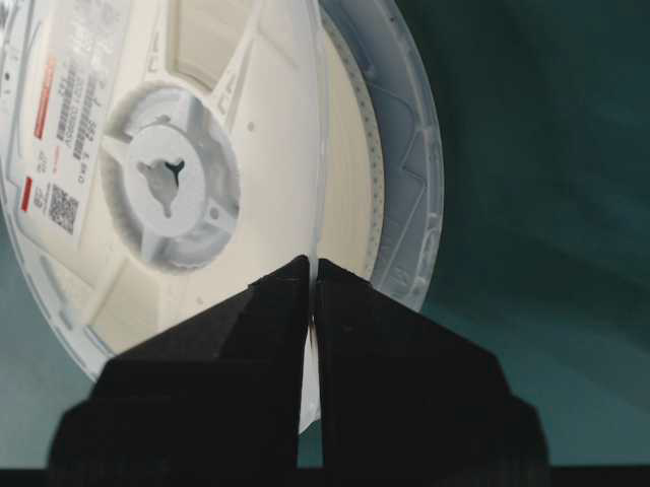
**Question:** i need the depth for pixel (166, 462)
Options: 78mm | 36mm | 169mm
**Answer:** 78mm

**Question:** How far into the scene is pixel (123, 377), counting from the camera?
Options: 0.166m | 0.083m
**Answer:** 0.083m

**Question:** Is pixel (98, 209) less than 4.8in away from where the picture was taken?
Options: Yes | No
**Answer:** No

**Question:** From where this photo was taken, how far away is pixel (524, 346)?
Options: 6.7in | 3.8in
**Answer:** 6.7in

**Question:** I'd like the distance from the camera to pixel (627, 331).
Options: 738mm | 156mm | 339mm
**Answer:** 156mm

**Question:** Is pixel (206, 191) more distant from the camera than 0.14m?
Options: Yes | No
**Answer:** Yes

